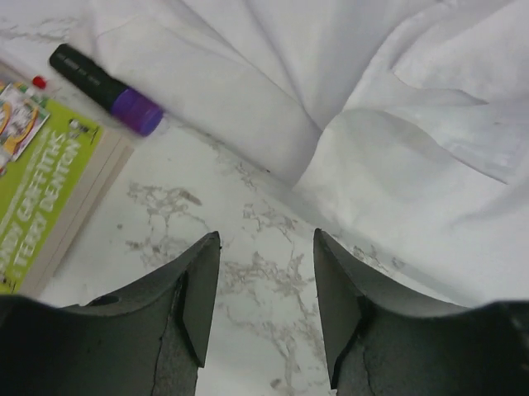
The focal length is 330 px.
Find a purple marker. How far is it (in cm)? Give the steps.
Pixel: (121, 101)
Endpoints: (52, 53), (157, 125)
Apparent span = √((157 - 52)² + (125 - 53)²) = 127 px
Actual span ≈ 10.3 cm
Depth = focal length · actual span / apparent span = 330 · 10.3 / 127 = 26.8 cm
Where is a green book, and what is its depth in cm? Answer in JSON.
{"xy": [61, 161], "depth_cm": 20.8}
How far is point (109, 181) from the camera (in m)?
0.25
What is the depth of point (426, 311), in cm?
6.2
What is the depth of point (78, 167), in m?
0.21
